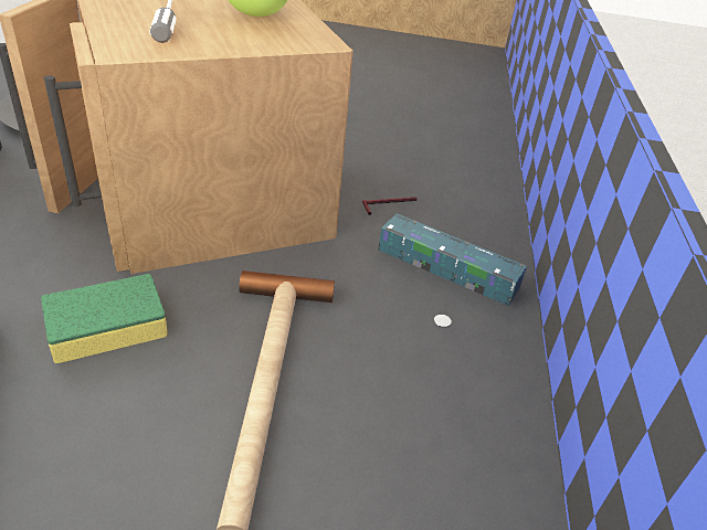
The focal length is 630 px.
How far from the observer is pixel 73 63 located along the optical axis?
2.650ft

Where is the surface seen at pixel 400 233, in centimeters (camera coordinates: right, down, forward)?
(6.1, -4.1, 82.0)

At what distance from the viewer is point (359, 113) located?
1.177 metres

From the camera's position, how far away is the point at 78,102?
83.6 centimetres

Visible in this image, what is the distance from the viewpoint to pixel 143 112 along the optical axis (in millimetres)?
653

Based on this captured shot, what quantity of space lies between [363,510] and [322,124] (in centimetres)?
42.9

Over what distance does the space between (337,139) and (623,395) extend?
444mm

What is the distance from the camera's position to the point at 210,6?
2.551 feet

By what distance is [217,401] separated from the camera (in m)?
0.632

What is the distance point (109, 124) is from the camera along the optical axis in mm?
648

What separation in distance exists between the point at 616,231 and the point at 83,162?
69.3 cm

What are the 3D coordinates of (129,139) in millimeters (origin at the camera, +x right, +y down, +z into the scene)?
(-233, -131, 666)

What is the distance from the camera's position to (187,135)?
68.8 centimetres

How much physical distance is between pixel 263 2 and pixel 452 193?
1.343 feet

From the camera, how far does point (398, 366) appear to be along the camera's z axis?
69.0 cm

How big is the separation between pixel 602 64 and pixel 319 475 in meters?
0.521

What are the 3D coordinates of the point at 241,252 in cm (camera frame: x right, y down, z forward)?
(-14.4, -1.6, 81.4)
